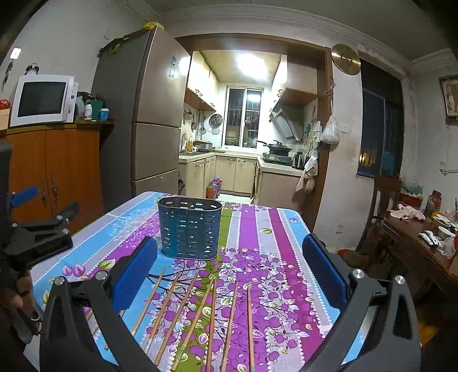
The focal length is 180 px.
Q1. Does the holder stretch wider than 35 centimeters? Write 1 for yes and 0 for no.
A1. 0

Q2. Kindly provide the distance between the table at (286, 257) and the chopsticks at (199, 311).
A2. 28.7 centimeters

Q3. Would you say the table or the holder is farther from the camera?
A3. the table

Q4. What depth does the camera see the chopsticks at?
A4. 25.9 centimeters

